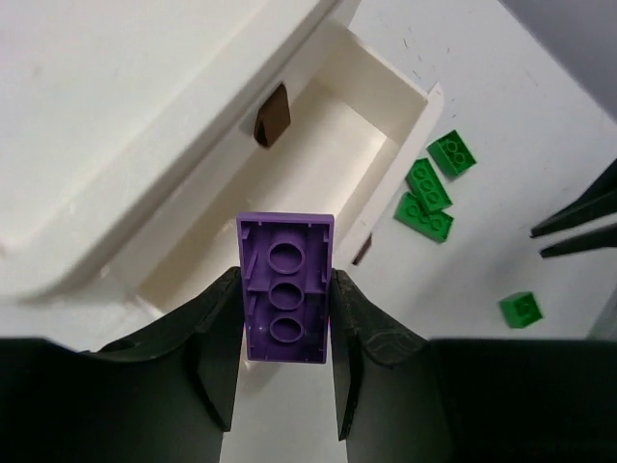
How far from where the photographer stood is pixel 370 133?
0.350 meters

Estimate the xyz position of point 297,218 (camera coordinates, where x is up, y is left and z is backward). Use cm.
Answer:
(0.6, 0.1, -12.9)

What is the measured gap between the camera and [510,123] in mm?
487

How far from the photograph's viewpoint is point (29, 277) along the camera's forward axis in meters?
0.119

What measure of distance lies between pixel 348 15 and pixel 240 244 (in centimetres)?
17.7

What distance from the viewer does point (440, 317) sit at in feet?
1.362

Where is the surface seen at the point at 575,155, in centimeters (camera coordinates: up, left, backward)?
(10.6, -36.7, -50.2)

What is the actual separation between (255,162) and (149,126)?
0.604 ft

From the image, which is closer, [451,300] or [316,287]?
[316,287]

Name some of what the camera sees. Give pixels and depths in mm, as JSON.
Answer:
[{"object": "purple lego", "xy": [286, 287], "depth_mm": 141}]

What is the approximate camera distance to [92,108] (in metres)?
0.141

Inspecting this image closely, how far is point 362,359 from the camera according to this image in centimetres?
7.0

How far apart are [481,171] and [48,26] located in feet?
1.482

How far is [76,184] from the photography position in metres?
0.133

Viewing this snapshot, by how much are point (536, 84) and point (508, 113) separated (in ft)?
0.234

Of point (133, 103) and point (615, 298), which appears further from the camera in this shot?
point (615, 298)

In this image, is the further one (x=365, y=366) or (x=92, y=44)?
(x=92, y=44)

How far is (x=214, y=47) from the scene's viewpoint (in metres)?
0.156
